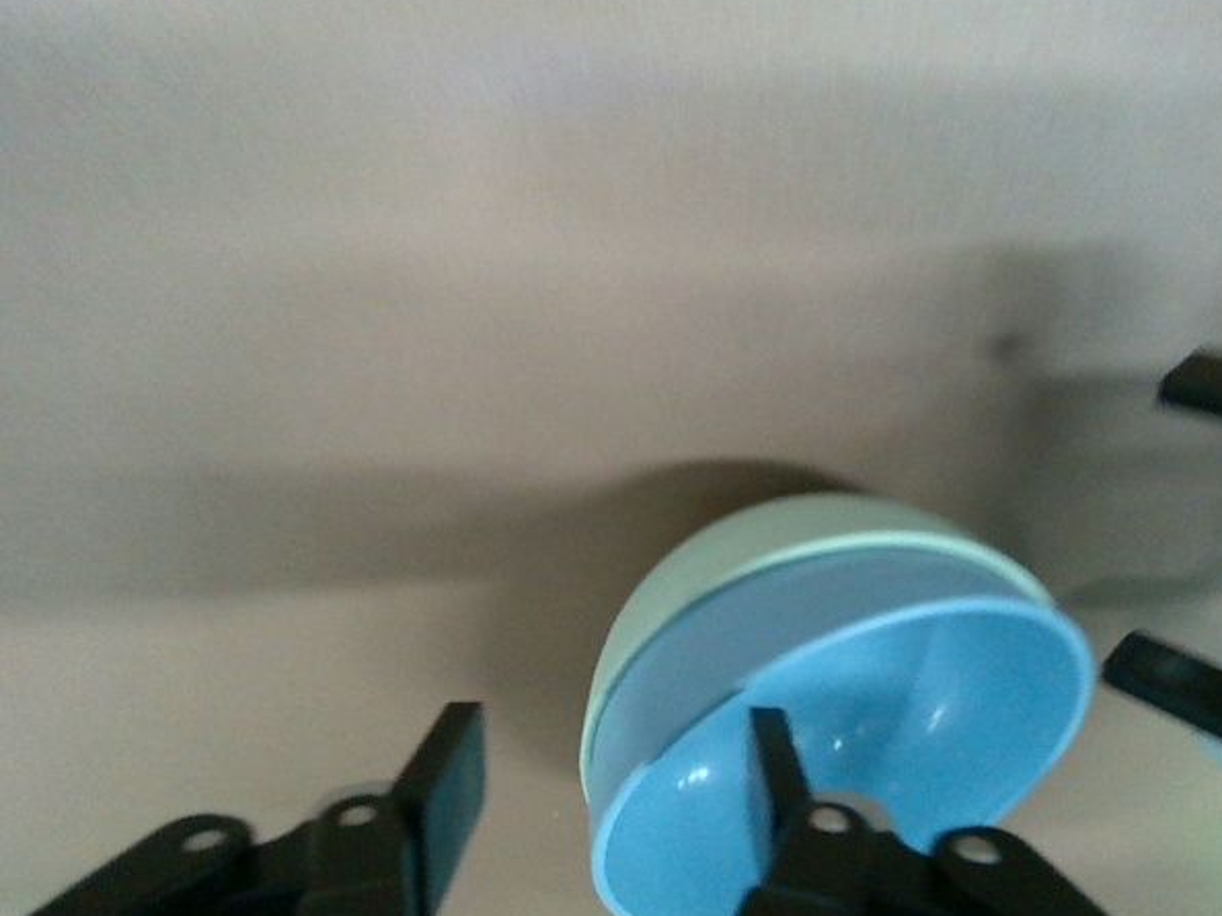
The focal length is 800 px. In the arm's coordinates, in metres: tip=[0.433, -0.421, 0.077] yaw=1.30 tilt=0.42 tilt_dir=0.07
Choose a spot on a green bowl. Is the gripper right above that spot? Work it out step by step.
Green bowl: pixel (670, 582)
Where the gripper would land: (608, 733)
Error right in the image ≈ 0.018 m
Error up in the image ≈ 0.016 m
Image right, in the arm's axes = (cos(yaw), sin(yaw)) = (cos(1.30), sin(1.30)) = (0.267, 0.964)
Image up, in the arm's axes = (-sin(yaw), cos(yaw)) = (-0.964, 0.267)
Move = error right × image right + error up × image up = 0.018 × (0.267, 0.964) + 0.016 × (-0.964, 0.267) = (-0.011, 0.022) m
Goal = tip + move = (0.433, -0.421) + (-0.011, 0.022) = (0.422, -0.399) m
Length of the move = √((-0.011)² + 0.022²) = 0.025 m
Lined up (within 0.02 m)? 0.025 ≥ 0.02, so no
